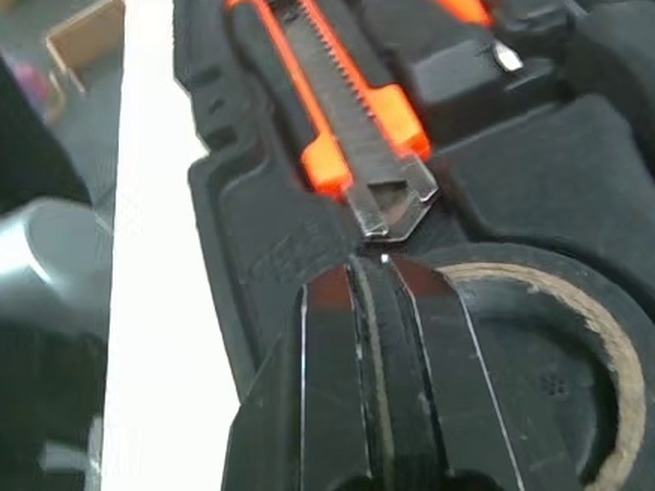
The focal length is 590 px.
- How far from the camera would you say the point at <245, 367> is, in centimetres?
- 10.7 centimetres, roughly.
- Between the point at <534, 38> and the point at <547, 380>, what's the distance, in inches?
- Best guess: 3.4 inches.
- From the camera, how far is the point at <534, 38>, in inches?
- The camera is 5.4 inches from the point at <534, 38>.
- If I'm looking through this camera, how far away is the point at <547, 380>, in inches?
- It's about 3.6 inches away.
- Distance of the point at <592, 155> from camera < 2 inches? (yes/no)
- no
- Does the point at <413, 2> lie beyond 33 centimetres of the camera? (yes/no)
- no
